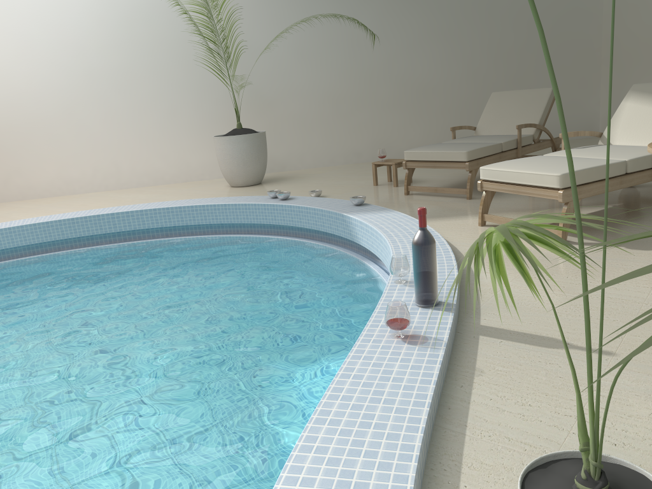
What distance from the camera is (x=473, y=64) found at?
320 inches

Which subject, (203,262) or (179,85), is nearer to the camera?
(203,262)

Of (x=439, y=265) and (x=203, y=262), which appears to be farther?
(x=203, y=262)

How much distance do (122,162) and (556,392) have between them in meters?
7.20

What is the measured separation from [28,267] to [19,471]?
11.5ft

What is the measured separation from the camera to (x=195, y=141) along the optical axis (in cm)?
793

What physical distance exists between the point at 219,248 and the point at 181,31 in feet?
12.6

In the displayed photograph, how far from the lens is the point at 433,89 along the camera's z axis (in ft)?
26.7

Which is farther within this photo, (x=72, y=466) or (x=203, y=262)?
(x=203, y=262)

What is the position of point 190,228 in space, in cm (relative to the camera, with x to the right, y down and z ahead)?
(-141, -16, 584)

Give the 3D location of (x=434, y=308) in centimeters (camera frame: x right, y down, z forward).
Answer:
(47, 28, 245)

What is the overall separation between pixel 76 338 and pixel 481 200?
2831mm

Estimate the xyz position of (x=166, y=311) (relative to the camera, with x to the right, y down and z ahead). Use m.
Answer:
(-1.05, 0.44, 3.73)

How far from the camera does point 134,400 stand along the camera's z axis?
2.61 meters

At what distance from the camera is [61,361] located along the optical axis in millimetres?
3110

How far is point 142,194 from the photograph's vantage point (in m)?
7.28

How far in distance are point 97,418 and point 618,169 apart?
333cm

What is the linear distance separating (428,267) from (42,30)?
705 centimetres

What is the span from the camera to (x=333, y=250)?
4.77 metres

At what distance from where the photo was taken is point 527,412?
5.81 ft

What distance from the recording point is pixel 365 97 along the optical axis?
317 inches

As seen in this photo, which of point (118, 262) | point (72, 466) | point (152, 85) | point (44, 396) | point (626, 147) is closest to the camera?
point (72, 466)

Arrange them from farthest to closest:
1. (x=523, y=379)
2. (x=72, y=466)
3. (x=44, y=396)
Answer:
1. (x=44, y=396)
2. (x=72, y=466)
3. (x=523, y=379)
